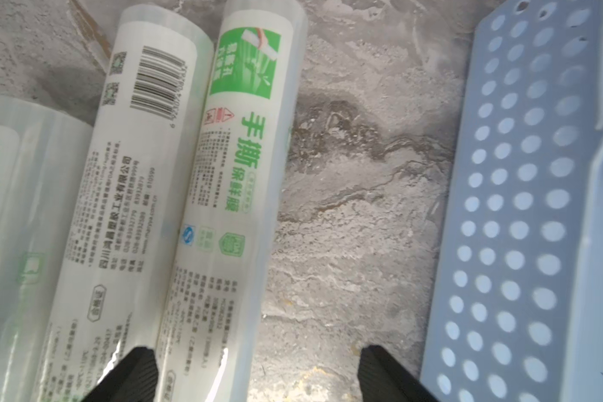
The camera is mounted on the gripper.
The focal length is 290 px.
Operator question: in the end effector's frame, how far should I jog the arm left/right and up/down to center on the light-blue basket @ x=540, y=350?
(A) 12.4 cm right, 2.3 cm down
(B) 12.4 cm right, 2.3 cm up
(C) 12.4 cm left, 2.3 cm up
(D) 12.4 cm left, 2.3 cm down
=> (A)
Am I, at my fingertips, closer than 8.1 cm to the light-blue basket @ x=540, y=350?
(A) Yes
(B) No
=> (B)
